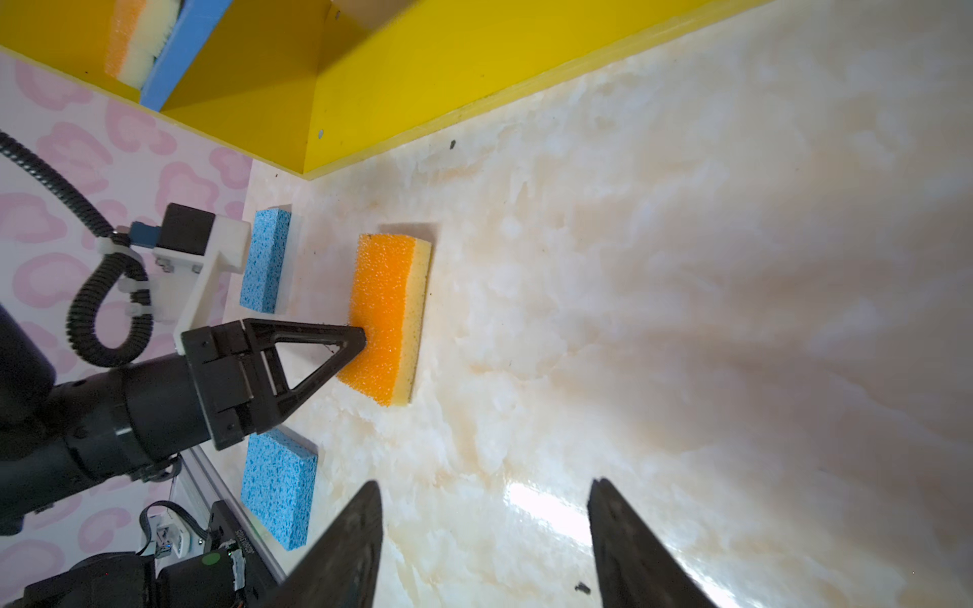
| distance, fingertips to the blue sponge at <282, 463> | 31.1 cm |
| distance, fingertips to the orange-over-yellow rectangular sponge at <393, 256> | 19.2 cm |
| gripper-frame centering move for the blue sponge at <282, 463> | 18.9 cm left / 18.3 cm down |
